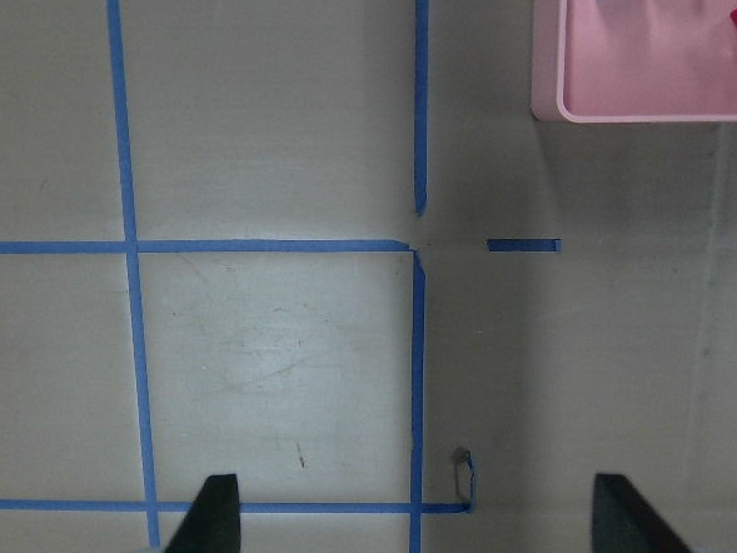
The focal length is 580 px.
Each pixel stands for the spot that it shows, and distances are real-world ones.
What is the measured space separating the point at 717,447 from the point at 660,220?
0.690 ft

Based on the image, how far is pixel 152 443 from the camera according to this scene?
519 mm

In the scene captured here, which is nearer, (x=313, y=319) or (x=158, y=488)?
(x=313, y=319)

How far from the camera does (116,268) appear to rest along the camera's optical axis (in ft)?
1.610

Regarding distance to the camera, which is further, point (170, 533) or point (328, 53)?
point (170, 533)

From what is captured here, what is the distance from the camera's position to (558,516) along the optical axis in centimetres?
52.2

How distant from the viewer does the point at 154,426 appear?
1.694ft

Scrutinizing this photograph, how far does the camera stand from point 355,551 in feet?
1.752

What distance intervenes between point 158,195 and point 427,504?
1.170 feet

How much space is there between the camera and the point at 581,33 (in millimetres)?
443

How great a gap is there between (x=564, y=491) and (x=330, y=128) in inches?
14.82

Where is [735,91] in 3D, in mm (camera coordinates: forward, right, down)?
(448, 286, -144)

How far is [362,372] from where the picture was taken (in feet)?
1.648

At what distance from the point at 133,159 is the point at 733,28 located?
1.583 ft

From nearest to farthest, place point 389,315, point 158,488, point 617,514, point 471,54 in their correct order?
point 617,514 → point 471,54 → point 389,315 → point 158,488

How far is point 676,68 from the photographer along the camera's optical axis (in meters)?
0.447

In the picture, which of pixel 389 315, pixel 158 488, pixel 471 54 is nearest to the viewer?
pixel 471 54

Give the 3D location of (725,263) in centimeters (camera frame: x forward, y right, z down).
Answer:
(47.5, 29.5, -1.1)

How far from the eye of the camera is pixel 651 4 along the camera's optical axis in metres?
0.438

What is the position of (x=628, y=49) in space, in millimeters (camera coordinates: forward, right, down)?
(445, 201, -175)

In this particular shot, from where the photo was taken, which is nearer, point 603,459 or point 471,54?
point 471,54

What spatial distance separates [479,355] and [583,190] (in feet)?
0.529

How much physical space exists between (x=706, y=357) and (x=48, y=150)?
575 mm
